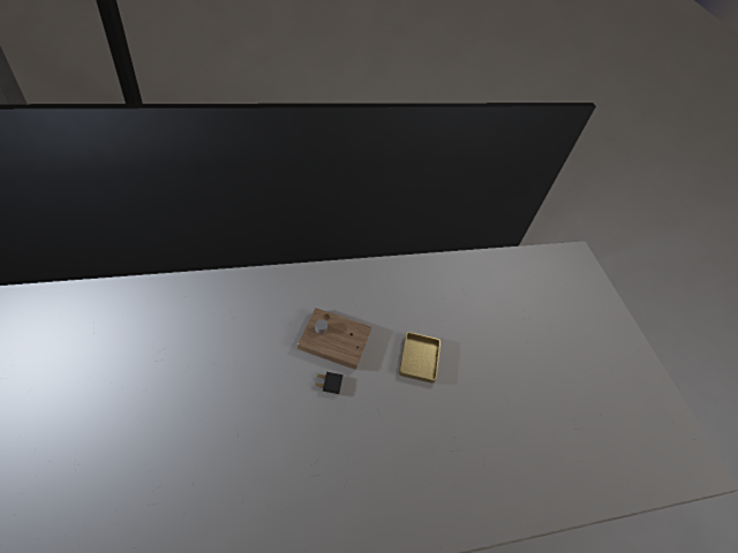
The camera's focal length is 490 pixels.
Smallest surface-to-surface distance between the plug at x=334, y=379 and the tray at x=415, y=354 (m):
0.134 m
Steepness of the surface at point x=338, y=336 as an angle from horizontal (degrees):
0 deg
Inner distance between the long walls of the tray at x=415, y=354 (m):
0.081 m
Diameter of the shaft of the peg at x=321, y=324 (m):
0.028 m
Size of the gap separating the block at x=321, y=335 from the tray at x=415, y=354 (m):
0.087 m
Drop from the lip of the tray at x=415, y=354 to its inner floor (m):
0.014 m
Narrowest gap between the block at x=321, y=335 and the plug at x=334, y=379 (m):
0.029 m
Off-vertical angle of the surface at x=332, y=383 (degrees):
89 deg
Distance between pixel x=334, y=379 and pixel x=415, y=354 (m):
0.212 m
